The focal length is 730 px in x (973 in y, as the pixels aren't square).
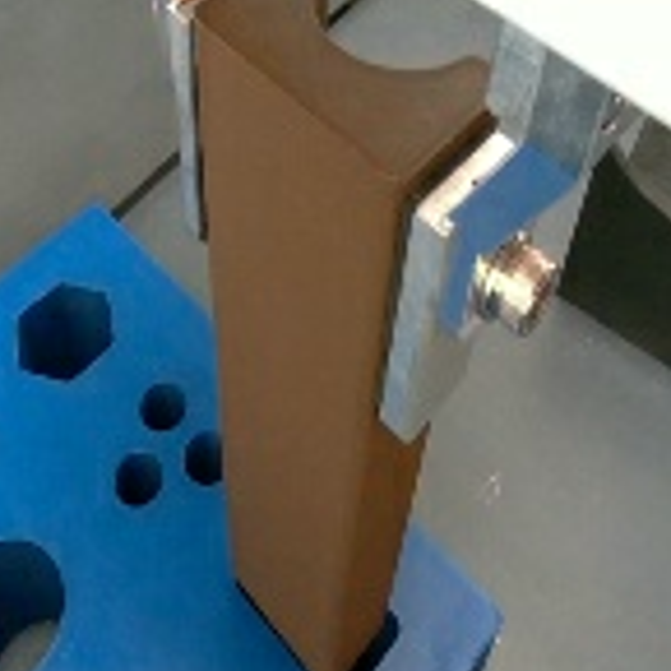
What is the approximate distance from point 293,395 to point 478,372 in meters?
0.22

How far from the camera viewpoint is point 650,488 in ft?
1.09

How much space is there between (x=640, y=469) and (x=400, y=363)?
249 millimetres

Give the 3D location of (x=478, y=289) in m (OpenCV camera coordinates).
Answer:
(0.022, -0.005, 0.114)

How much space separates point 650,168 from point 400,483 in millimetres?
308

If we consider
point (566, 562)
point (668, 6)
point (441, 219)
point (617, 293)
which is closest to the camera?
point (668, 6)

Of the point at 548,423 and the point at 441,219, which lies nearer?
the point at 441,219

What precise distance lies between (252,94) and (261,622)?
5.91 inches

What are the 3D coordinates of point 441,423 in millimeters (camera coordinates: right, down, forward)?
(50, 32, 346)

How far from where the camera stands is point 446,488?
0.33 metres

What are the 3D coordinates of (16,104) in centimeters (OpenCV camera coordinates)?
(-16.5, -9.0, 37.1)

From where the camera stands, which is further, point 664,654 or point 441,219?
point 664,654

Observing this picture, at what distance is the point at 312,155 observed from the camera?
121 mm

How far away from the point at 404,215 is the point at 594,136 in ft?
0.09

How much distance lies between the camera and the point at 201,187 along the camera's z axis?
0.513 feet

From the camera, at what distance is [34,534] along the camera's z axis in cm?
24.8

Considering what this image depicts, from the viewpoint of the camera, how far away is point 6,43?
371 mm

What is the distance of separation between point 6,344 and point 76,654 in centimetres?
11.4

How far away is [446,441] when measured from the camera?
340 millimetres

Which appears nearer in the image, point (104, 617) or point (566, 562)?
point (104, 617)

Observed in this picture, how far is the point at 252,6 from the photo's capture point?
133 mm

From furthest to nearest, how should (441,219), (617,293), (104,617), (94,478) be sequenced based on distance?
(617,293) > (94,478) > (104,617) > (441,219)

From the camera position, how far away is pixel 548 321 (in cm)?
38.3
